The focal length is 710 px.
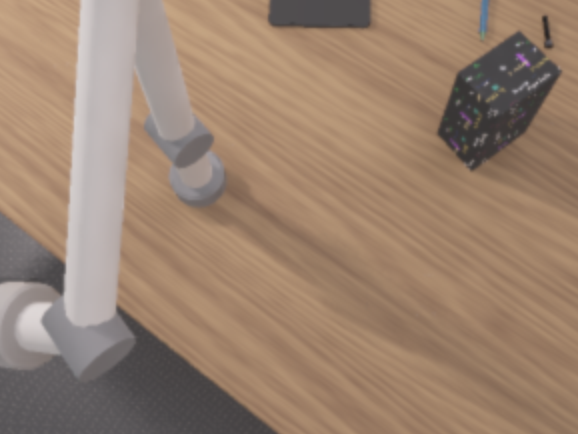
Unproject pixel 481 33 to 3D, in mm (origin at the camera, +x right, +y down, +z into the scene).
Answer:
(264, -254, 953)

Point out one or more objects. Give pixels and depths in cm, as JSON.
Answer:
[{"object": "box", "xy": [497, 99], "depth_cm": 75.3}, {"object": "phone", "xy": [319, 7], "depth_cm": 97.7}]

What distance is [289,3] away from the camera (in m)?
0.98

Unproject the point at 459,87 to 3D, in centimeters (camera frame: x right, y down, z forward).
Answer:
(19.0, -14.7, 78.4)

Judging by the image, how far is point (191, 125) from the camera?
0.73 meters

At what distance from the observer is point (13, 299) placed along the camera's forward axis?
614 mm

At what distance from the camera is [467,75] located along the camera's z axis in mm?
763

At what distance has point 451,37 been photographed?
3.155ft

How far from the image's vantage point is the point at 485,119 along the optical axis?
0.78 meters

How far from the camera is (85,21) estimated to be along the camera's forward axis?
48.1 cm

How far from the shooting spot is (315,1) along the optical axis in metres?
0.98
